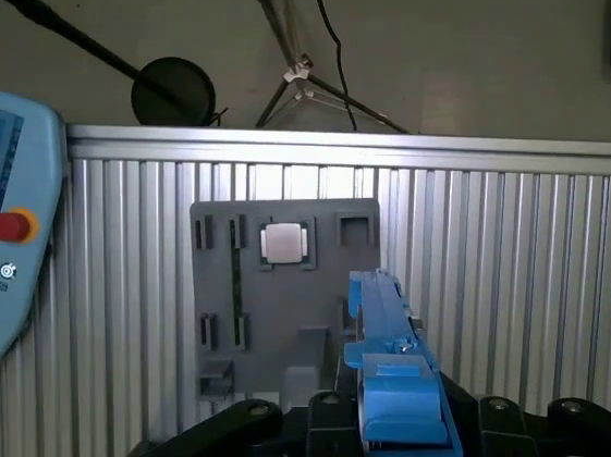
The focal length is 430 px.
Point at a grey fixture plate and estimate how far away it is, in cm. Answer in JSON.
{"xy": [328, 285], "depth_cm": 47.3}
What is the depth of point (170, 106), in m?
1.18
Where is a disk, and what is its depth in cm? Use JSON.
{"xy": [381, 330], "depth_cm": 16.0}
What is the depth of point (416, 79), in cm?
127.1
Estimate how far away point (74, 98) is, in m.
1.25
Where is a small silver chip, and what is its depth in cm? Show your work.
Position in the image: (285, 243)
Opposite edges: (284, 223), (284, 263)
Apparent span = 263 - 223 = 40 px
True span ≈ 4.3 cm
Distance = focal length · true span / apparent span = 430 · 4.3 / 40 = 46.2 cm
